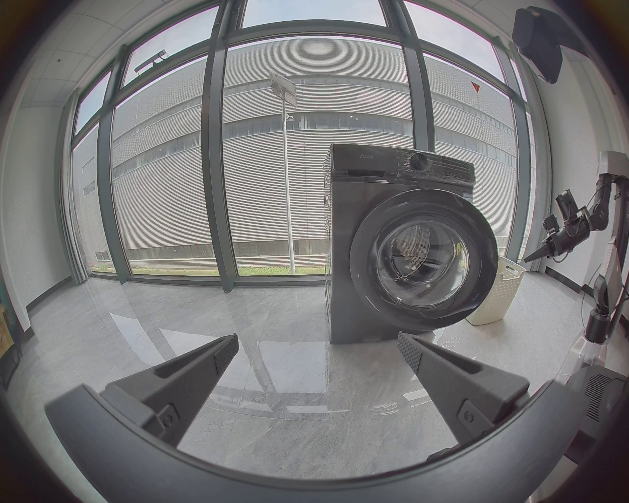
> I wonder if point (442, 165) is further away from the camera than point (317, 175).
no
> Point (232, 185) or point (263, 251), farther from camera? Answer in a sentence.
It's point (263, 251).
> Estimate the true distance between point (317, 175) and point (289, 196). [centimetres] Tell me briefly.
Just about 24.9 centimeters.
> Of point (406, 126) and point (254, 401), which sits deeper in the scene? Answer in a sentence.
Point (406, 126) is further.
